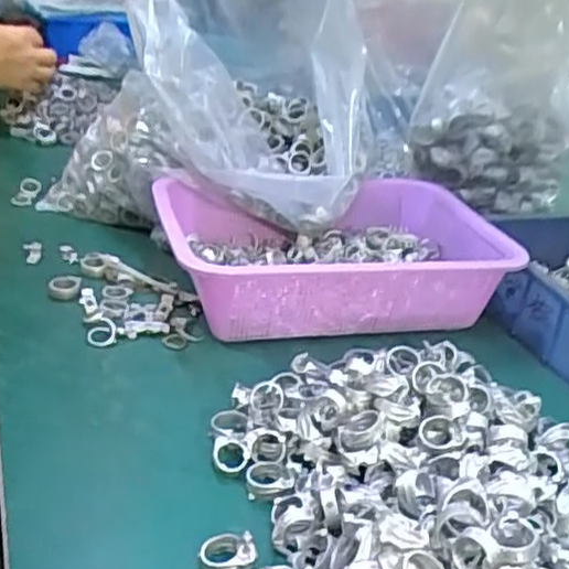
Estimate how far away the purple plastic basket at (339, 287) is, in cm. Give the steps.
Endpoints: (174, 256), (528, 261)
Real size: about 33.3 cm
Size in the image = sqrt((528 - 174)^2 + (261 - 256)^2) = 354 px
Focal length: about 730 px
Depth = focal length * real size / size in the image = 730 * 33.3 / 354 = 68.7 cm
